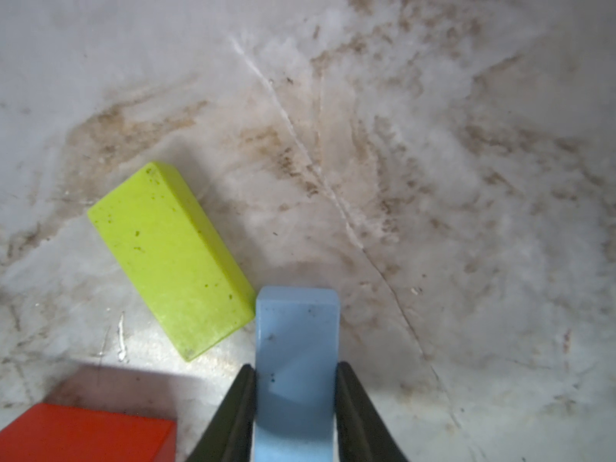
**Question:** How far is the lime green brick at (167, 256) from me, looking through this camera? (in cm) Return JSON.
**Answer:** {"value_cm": 8.6}

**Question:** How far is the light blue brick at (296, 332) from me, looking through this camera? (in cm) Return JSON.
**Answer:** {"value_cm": 8.9}

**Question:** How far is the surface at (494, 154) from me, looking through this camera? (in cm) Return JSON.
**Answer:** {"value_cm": 9.8}

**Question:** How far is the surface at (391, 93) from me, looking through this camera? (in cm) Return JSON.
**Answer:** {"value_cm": 9.5}

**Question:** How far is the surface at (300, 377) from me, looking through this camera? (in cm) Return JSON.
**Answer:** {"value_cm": 9.0}

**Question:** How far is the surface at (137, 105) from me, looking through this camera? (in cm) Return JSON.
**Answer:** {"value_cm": 9.4}

